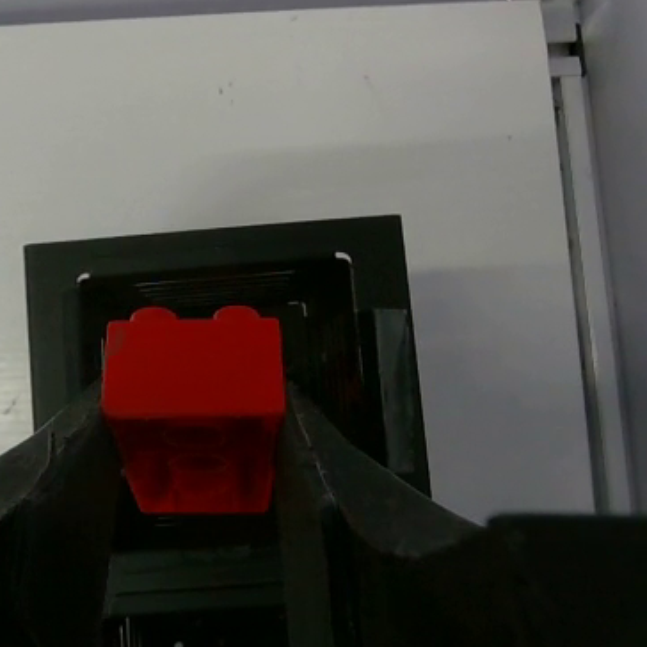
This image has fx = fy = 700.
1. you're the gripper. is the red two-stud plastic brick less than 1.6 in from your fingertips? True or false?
True.
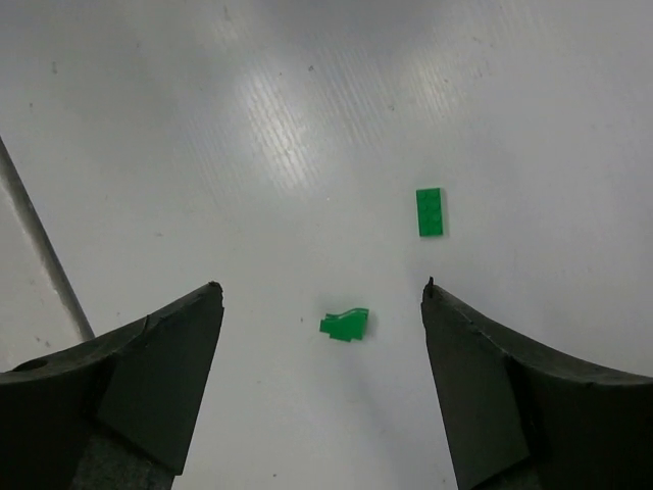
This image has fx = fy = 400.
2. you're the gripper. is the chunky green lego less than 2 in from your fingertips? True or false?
False.
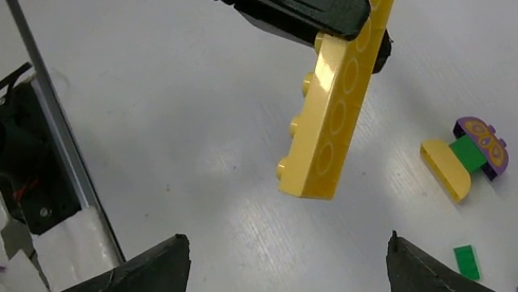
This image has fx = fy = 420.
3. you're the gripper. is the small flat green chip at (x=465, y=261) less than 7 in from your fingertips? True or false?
False.
